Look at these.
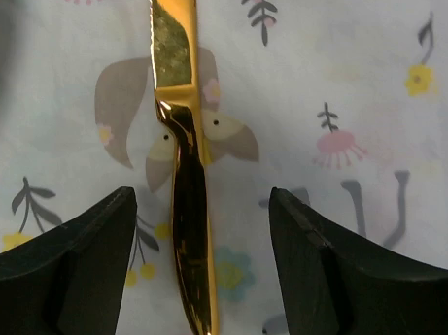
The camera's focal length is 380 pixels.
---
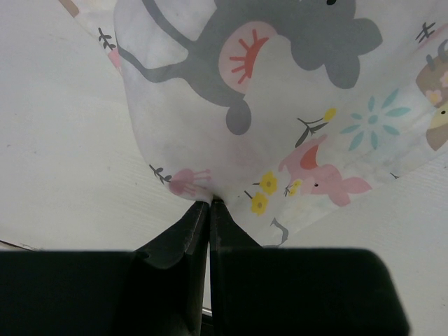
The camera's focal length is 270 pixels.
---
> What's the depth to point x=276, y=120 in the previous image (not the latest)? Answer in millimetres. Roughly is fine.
167
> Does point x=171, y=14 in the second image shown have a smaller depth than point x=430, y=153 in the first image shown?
yes
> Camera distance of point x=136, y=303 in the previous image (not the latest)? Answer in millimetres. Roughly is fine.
171
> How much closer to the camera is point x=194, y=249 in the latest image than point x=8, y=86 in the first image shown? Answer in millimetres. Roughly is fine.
65
